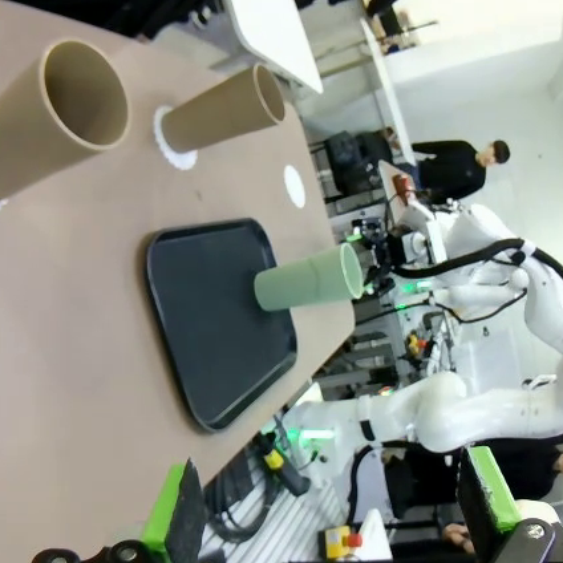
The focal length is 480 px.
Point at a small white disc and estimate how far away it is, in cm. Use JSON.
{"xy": [295, 186], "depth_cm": 105.7}
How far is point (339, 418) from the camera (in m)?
1.09
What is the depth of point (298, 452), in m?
1.06
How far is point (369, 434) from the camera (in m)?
1.08
